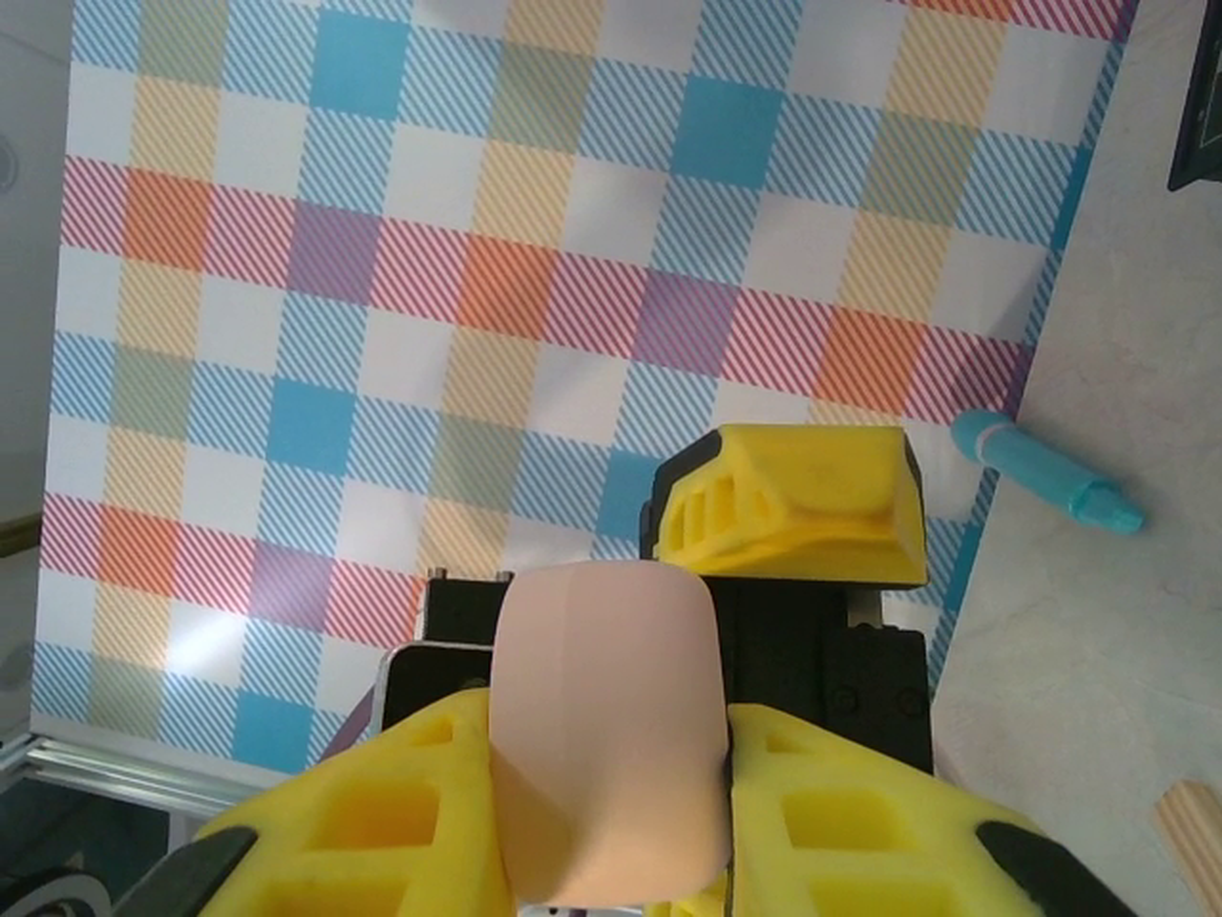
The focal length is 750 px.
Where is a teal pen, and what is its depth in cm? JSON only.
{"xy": [1045, 474], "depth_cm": 51.2}
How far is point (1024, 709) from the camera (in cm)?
53.3
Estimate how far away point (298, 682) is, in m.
0.81
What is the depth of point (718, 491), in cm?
13.8
